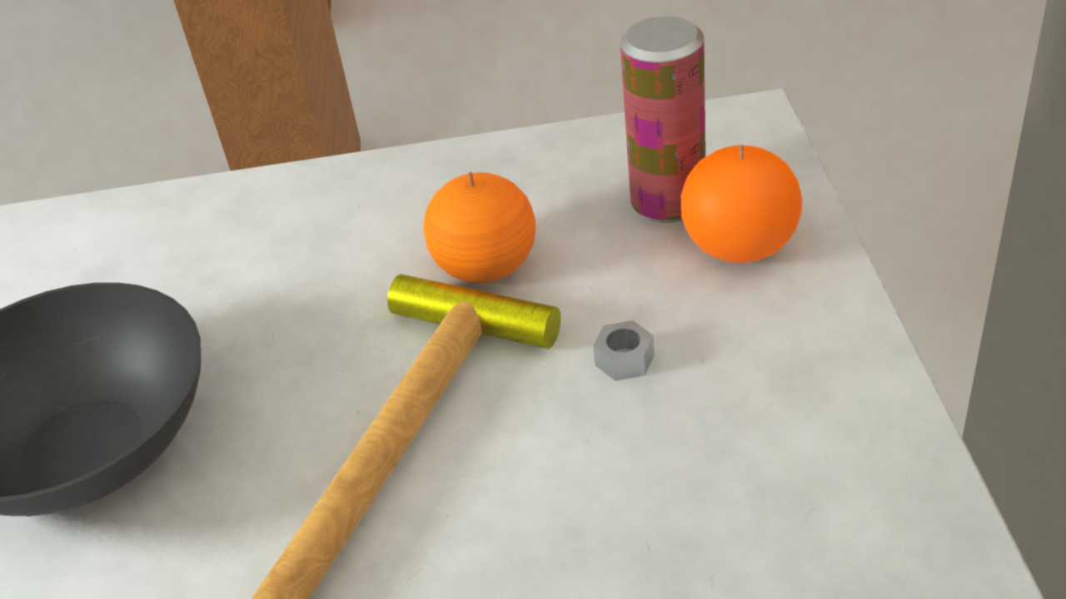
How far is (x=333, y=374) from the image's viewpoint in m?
0.752

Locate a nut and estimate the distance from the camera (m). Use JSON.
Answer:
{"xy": [621, 340], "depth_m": 0.737}

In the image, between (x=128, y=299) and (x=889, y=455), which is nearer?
(x=889, y=455)

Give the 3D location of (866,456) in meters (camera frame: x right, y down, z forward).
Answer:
(0.183, 0.086, 0.658)

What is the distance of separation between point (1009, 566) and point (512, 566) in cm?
25.0

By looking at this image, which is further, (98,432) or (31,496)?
(98,432)

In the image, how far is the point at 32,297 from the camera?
751 millimetres

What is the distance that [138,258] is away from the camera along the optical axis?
0.865 meters

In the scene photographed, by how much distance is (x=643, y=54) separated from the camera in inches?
29.36

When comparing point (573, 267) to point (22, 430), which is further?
point (573, 267)

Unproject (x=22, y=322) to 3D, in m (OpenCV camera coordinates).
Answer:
(-0.319, 0.014, 0.752)

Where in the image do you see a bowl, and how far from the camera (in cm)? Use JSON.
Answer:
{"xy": [90, 391], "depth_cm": 75.6}

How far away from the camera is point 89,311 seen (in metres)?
0.759

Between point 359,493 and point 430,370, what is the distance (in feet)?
0.308

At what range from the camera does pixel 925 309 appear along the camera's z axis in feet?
6.642

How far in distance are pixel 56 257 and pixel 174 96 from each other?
206.4 cm

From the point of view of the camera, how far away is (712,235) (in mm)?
756

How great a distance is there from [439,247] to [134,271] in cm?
23.9

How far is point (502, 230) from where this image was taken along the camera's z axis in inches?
29.90
